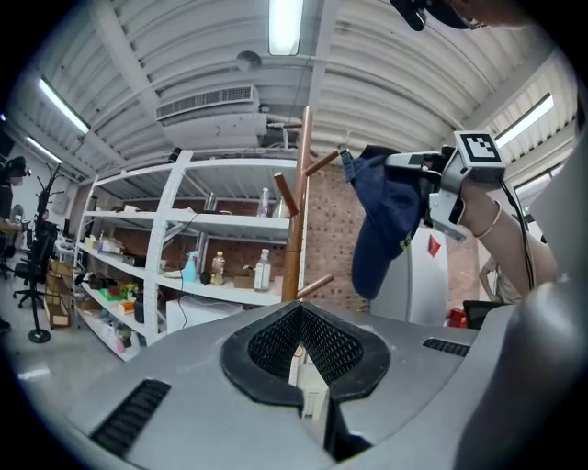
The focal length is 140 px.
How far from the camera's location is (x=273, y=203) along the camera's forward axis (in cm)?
141.5

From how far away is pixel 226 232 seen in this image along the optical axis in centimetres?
108.9

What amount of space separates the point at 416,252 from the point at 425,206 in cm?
95.6

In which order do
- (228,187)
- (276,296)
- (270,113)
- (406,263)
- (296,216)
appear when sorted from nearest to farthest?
1. (296,216)
2. (276,296)
3. (406,263)
4. (228,187)
5. (270,113)

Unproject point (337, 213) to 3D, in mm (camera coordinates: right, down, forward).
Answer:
(455, -232, 1510)

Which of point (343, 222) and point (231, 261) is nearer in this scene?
point (231, 261)

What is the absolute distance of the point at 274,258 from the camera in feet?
4.413

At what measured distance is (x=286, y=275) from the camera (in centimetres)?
27.1

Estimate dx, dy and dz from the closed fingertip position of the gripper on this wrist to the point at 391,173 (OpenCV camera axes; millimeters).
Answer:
(160, -162, 97)

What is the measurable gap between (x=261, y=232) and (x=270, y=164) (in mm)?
468

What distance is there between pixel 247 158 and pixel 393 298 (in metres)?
2.147

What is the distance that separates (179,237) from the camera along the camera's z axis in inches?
50.39

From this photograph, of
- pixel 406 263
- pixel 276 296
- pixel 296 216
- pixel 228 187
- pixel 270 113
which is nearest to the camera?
pixel 296 216

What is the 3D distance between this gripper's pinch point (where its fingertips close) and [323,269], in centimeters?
131.5

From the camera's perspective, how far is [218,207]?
4.565ft

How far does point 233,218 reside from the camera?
0.752 metres

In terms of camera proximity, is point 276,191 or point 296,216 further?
point 276,191

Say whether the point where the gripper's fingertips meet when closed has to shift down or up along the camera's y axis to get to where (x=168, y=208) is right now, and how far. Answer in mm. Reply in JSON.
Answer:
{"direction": "up", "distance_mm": 224}

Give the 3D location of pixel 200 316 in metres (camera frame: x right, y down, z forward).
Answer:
(-0.562, 0.482, 0.647)

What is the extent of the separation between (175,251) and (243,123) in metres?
1.554

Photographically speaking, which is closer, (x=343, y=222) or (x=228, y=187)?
(x=228, y=187)

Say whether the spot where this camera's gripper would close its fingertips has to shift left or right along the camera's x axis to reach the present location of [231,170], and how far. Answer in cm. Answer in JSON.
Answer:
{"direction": "left", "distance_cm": 49.3}

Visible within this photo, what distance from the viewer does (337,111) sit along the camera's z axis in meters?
1.234

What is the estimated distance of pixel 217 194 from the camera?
4.331 ft

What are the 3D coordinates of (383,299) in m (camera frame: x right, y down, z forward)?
(0.756, 0.575, 1.033)

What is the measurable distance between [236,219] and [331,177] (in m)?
1.305

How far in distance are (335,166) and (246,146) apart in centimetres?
114.3
